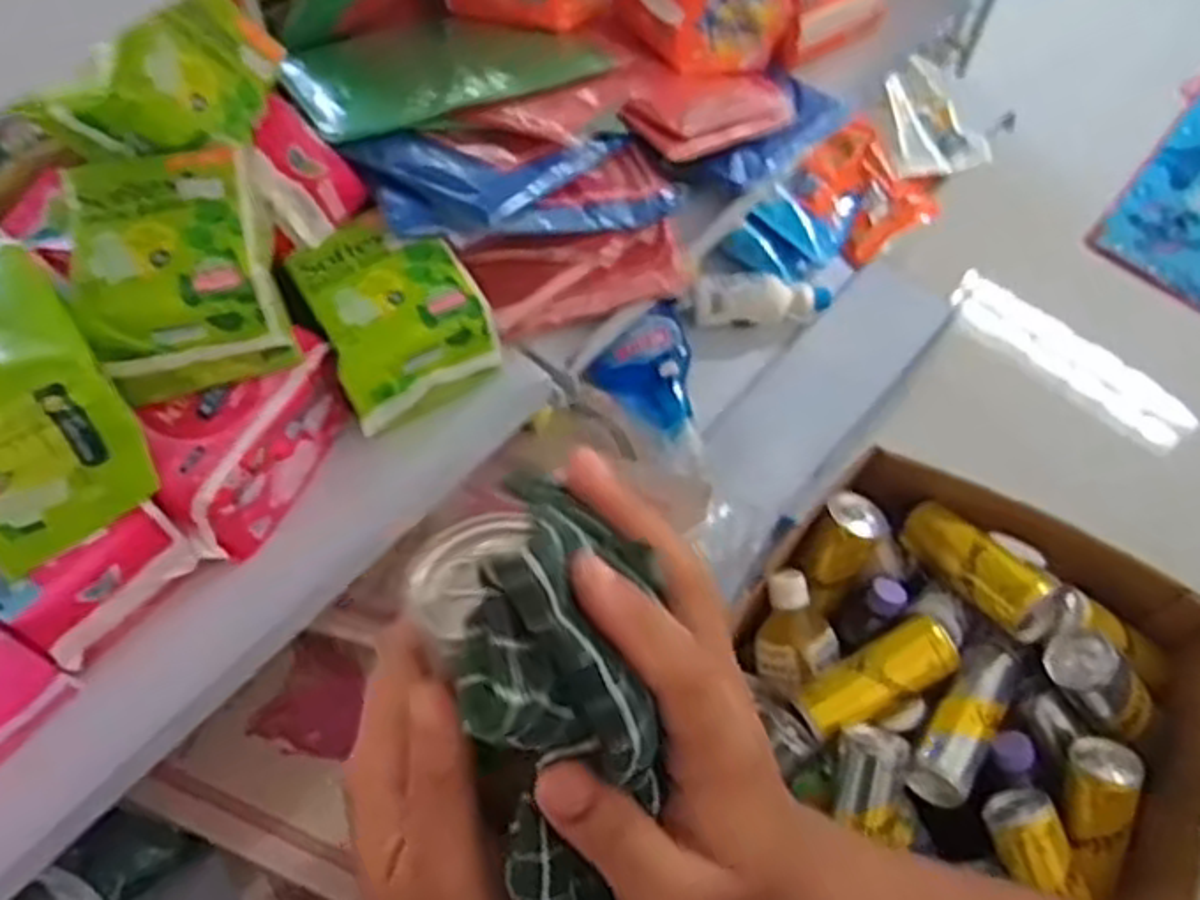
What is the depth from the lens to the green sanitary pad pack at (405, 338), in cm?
62.5
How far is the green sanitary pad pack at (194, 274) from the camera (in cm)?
54.8
